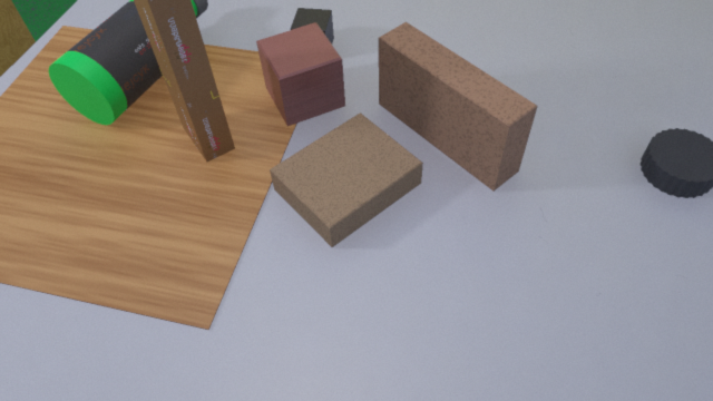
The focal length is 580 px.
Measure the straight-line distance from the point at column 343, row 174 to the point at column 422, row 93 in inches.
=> 3.2 inches.
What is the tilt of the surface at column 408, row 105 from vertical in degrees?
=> 0°.
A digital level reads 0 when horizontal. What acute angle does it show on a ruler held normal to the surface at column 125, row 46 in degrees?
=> 51°.
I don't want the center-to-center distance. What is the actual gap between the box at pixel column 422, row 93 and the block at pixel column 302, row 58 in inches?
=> 1.0 inches.
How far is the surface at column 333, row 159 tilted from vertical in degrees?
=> 90°.
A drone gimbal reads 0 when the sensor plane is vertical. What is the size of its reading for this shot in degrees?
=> 53°.
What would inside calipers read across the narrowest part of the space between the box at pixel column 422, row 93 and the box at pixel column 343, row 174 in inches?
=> 1.2 inches.
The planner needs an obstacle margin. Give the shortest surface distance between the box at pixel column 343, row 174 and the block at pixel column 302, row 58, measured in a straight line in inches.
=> 1.2 inches.
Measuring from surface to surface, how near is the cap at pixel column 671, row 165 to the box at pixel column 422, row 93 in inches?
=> 3.4 inches.
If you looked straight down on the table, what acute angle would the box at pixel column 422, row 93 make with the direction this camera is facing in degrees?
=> 38°.
